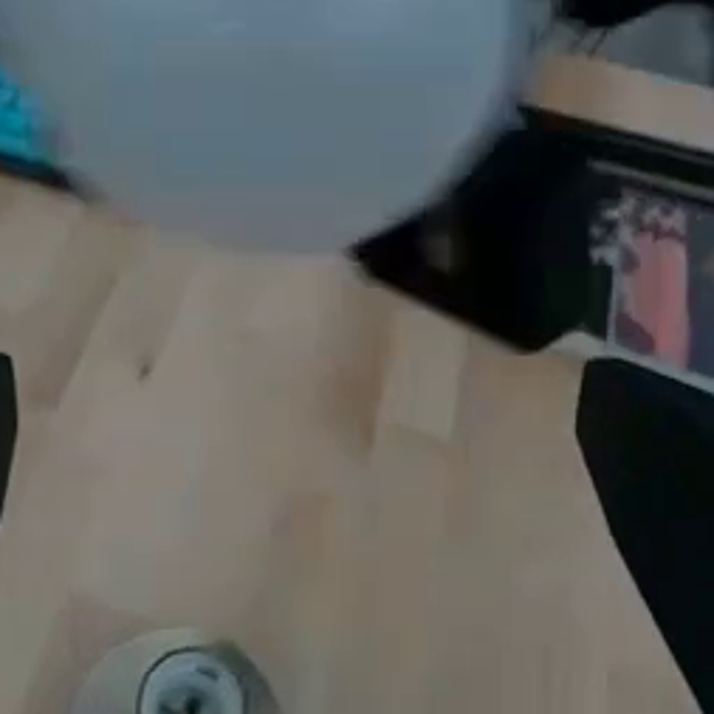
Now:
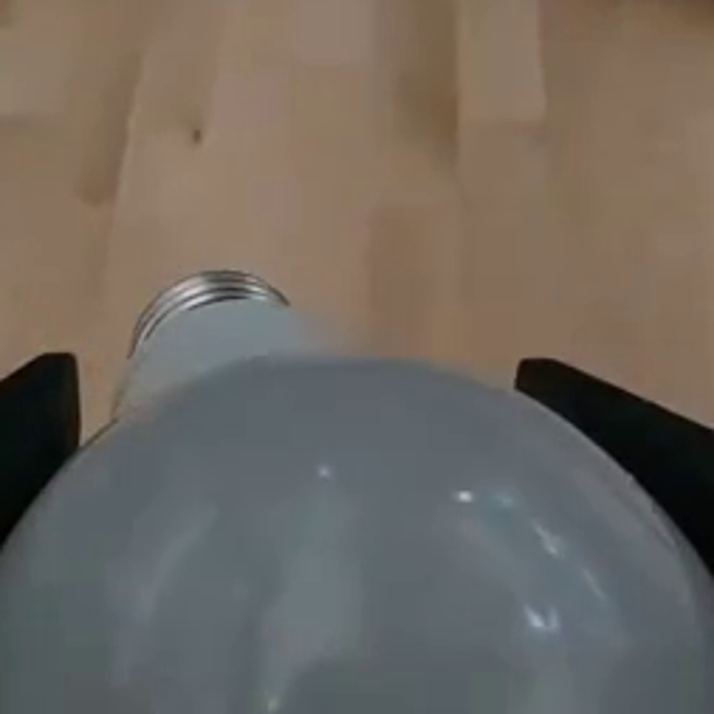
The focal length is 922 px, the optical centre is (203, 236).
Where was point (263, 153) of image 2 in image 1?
[200, 404]
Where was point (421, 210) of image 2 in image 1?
[328, 493]
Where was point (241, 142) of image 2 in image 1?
[182, 388]
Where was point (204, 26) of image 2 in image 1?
[175, 275]
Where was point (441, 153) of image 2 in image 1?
[356, 446]
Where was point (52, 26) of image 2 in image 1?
[40, 237]
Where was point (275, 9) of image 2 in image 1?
[240, 278]
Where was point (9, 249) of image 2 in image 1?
out of view
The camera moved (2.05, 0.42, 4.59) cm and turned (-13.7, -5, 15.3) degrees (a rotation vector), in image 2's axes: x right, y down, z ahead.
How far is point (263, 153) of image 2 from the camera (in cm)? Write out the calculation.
Match in image 1: (200, 404)
Lens distortion: small
With the camera's turn undone = (200, 404) rotated by (13.7, 5, -15.3) degrees = (294, 169)
Disparity in x = 294 - 263 = 31 px
Pixels from centre = 294 - 203 = 91 px
Depth = (focal length * move right - pixels from centre * move ahead) / disparity = (922 * 2.05 - 91 * 4.59) / 31 = (1890.1 - 417.69) / 31 = 1472.41 / 31 = 47.5 cm
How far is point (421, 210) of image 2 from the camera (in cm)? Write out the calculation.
Match in image 1: (328, 493)
Lens distortion: small
With the camera's turn undone = (328, 493) rotated by (13.7, 5, -15.3) degrees = (439, 219)
Disparity in x = 439 - 421 = 18 px
Pixels from centre = 439 - 203 = 236 px
Depth = (focal length * move right - pixels from centre * move ahead) / disparity = (922 * 2.05 - 236 * 4.59) / 18 = (1890.1 - 1083.24) / 18 = 806.86 / 18 = 44.8 cm
